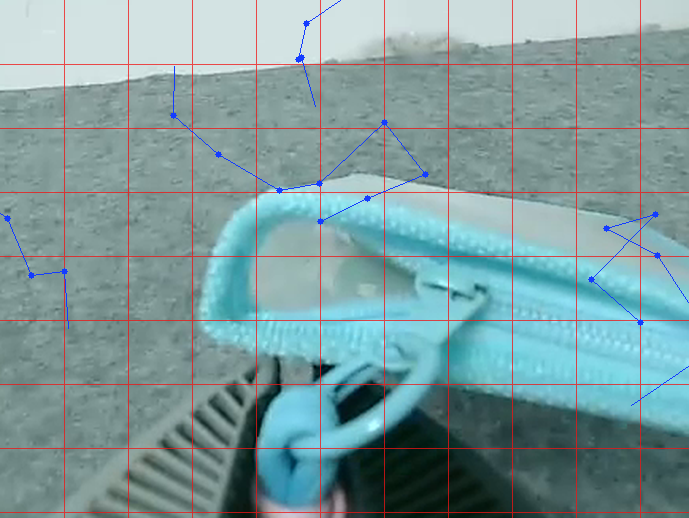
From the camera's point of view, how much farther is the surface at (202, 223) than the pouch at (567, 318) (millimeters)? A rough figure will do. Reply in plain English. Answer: Just about 219 millimetres.
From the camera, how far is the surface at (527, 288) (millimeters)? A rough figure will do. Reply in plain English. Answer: 115 millimetres or so.
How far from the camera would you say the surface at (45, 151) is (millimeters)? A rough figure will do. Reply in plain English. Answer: The depth is 392 millimetres.
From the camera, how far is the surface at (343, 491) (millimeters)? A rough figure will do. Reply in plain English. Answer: It's 104 millimetres away.
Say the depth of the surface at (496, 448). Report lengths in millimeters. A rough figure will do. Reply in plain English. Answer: I'd say 230 millimetres.
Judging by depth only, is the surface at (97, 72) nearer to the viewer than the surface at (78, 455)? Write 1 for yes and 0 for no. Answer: 0
